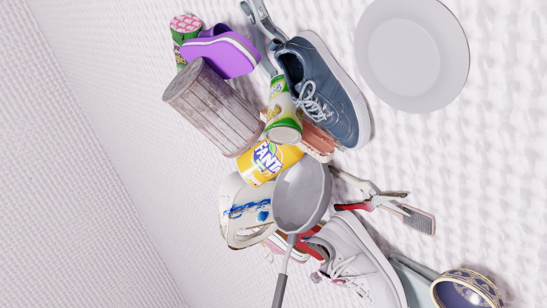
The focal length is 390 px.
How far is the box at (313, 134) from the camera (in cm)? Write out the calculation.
Opposite edges: (263, 106), (333, 157)
Physical span: about 17.0 cm
Apparent span = sqrt((333 - 263)^2 + (157 - 106)^2) = 87 px
Distance from the camera = focal length * physical span / apparent span = 390 * 17.0 / 87 = 76.2 cm
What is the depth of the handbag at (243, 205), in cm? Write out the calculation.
Opposite edges: (236, 171), (236, 250)
Physical span: about 18.9 cm
Apparent span = 250 - 171 = 79 px
Distance from the camera = focal length * physical span / apparent span = 390 * 18.9 / 79 = 93.3 cm
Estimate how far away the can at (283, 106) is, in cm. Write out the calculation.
Opposite edges: (283, 74), (276, 143)
Physical span: about 12.9 cm
Apparent span = sqrt((283 - 276)^2 + (143 - 74)^2) = 69 px
Distance from the camera = focal length * physical span / apparent span = 390 * 12.9 / 69 = 72.9 cm
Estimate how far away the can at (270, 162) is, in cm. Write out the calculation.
Opposite edges: (244, 180), (296, 145)
Physical span: about 13.5 cm
Apparent span = sqrt((296 - 244)^2 + (180 - 145)^2) = 63 px
Distance from the camera = focal length * physical span / apparent span = 390 * 13.5 / 63 = 83.6 cm
